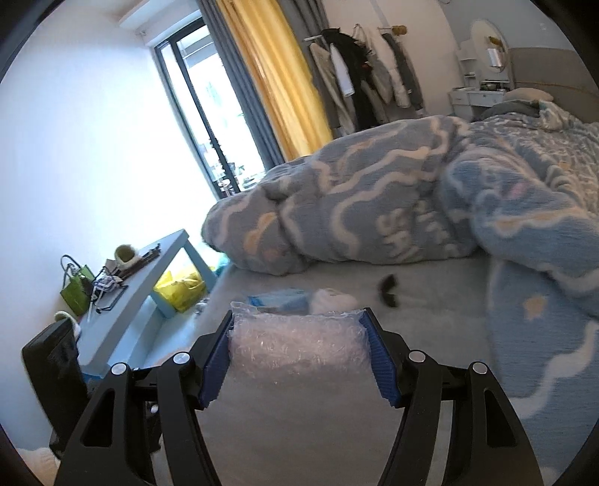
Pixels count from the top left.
**Distance of the point at (393, 233) from the lens, in centimetres? Number only.**
32

**Which is nearer to us in this shot, the point at (294, 73) or the point at (470, 219)?**
point at (470, 219)

**Is the point at (332, 171) farther from the camera than the point at (127, 119)?**
Nope

